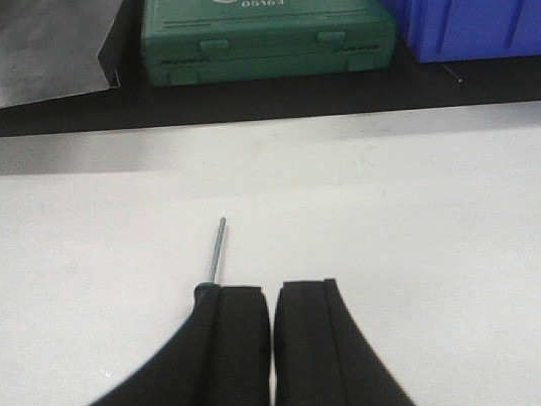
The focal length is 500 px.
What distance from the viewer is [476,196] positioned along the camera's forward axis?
54.7 cm

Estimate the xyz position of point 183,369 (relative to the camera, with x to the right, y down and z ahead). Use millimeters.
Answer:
(-14, 26, 81)

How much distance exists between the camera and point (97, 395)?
38.4cm

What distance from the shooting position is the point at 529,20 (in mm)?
673

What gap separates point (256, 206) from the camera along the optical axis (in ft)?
1.776

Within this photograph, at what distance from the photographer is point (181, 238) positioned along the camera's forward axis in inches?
19.89

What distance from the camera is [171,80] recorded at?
2.147ft

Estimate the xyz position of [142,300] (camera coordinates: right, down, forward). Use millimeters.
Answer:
(-114, 87, 448)

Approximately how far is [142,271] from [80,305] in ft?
0.199

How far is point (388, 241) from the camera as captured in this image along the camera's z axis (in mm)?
498

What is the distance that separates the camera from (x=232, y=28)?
0.636 m

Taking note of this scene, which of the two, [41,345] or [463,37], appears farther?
[463,37]

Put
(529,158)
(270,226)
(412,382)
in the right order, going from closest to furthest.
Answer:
(412,382), (270,226), (529,158)

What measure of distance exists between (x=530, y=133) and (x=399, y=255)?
292 millimetres

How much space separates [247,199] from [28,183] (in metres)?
0.254

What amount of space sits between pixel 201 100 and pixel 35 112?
21.7 centimetres

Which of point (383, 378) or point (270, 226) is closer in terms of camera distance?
point (383, 378)

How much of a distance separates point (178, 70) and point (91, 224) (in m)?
0.242

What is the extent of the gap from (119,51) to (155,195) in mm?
197

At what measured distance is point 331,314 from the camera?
0.319ft

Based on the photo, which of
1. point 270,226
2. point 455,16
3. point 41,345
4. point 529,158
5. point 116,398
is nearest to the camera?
point 116,398

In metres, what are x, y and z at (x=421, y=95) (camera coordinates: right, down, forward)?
(0.209, -0.149, 0.686)

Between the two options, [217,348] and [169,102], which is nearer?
[217,348]
